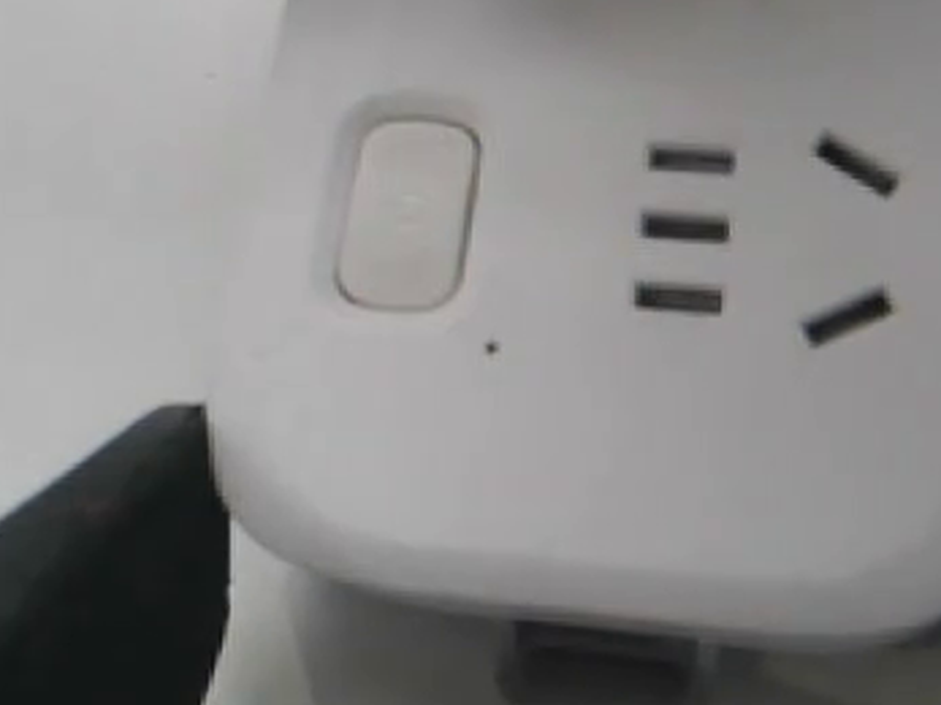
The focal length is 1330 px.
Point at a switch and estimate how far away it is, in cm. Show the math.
Location: (410, 202)
Opposite edges: (392, 311), (424, 121)
Apparent size = sqrt((424 - 392)**2 + (311 - 121)**2) = 193 px
True size ~ 1.8 cm
Distance from the camera = focal length * true size / apparent size = 1330 * 1.8 / 193 = 12.4 cm
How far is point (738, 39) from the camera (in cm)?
12.0
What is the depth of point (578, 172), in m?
0.12
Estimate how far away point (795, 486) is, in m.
0.11
